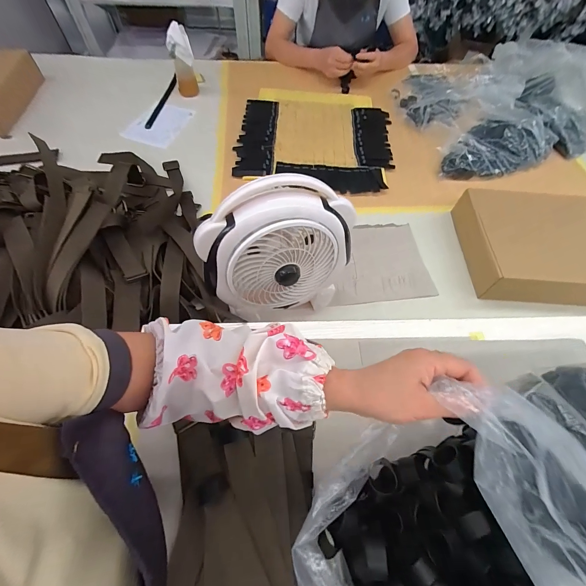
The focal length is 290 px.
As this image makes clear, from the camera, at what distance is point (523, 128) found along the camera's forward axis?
861 mm

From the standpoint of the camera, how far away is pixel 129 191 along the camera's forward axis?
72.7 centimetres

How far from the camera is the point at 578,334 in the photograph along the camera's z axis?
1.687 ft

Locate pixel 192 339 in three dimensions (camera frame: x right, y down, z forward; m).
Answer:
(-0.093, 0.043, 0.274)

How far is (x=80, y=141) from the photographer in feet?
3.45

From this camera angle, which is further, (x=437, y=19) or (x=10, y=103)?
(x=437, y=19)

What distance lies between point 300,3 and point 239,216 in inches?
53.74

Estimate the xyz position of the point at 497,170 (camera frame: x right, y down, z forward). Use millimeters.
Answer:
(580, -346, 835)

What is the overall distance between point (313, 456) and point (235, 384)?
20.8cm

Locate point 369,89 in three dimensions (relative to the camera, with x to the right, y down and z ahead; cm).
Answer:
(26.8, -71.6, 103.5)

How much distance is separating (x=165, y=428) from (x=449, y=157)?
95.2cm

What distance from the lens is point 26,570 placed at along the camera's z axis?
168mm

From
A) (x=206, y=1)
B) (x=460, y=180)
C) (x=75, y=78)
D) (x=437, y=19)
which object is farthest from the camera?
(x=437, y=19)

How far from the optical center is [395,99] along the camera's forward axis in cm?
100.5

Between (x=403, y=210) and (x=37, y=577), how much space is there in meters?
0.84

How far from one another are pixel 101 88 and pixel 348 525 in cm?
136.2

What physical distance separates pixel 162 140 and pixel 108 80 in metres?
0.38

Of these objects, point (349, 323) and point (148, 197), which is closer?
point (349, 323)

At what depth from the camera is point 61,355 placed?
0.731ft

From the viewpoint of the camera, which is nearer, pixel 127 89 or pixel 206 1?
pixel 127 89

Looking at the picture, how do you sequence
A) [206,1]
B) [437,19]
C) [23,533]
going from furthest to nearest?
[437,19] → [206,1] → [23,533]

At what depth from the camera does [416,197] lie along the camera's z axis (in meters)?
0.80

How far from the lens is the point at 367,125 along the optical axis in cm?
94.1
